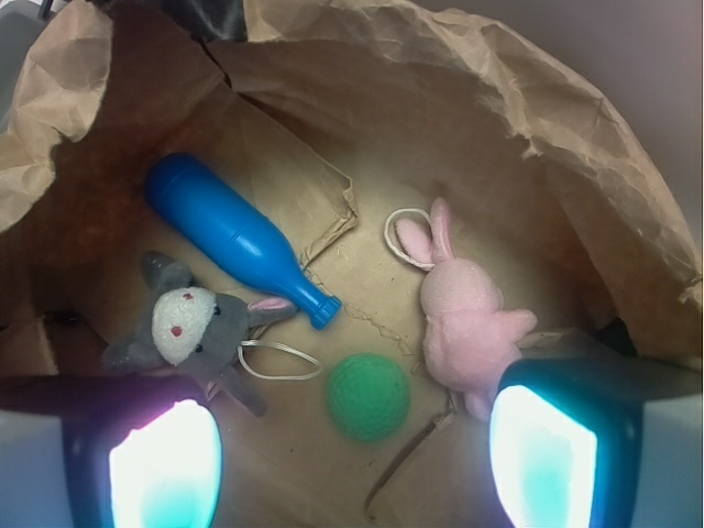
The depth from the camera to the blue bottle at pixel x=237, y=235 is 15.5 cm.
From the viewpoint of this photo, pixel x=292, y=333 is 17.5 cm away.
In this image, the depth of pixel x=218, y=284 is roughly 17.0 cm.
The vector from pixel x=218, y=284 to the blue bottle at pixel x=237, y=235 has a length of 2.9 cm.
